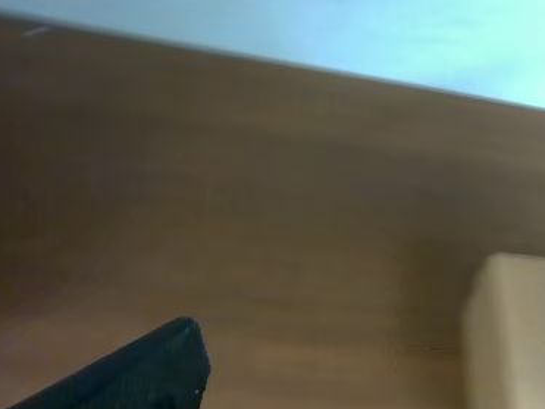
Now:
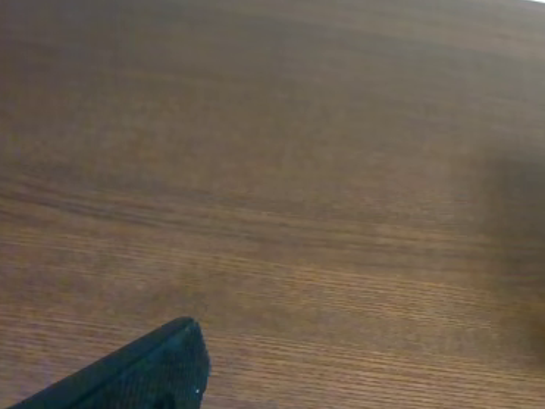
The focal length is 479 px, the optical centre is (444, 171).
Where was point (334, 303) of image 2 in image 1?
[290, 369]
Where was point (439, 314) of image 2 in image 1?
[358, 374]
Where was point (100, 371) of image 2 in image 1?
on the gripper
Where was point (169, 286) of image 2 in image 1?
hidden
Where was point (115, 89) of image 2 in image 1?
[129, 201]
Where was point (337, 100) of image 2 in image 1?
[294, 204]
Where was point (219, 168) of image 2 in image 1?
[210, 268]
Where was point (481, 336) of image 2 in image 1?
[383, 388]
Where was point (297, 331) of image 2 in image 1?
[266, 389]
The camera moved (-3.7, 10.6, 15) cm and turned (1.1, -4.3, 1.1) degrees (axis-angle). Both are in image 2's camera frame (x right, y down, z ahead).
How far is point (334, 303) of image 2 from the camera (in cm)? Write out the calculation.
In image 1: (290, 369)
Lens distortion: small
With the camera's turn undone = (290, 369) rotated by (-1.1, 4.3, -1.1) degrees = (332, 378)
Parallax in y = 378 − 303 = 75 px
Pixels from centre = 378 − 171 = 207 px
Depth = (focal length × move down − pixels from centre × move ahead) ÷ parallax = (479 × 10.6 − 207 × 15) ÷ 75 = (5077.4 − 3105) ÷ 75 = 1972.4 ÷ 75 = 26.3 cm
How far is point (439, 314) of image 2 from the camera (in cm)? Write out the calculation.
In image 1: (358, 374)
Lens distortion: small
With the camera's turn undone = (358, 374) rotated by (-1.1, 4.3, -1.1) degrees = (398, 384)
Parallax in y = 384 − 314 = 70 px
Pixels from centre = 384 − 171 = 213 px
Depth = (focal length × move down − pixels from centre × move ahead) ÷ parallax = (479 × 10.6 − 213 × 15) ÷ 70 = (5077.4 − 3195) ÷ 70 = 1882.4 ÷ 70 = 26.9 cm
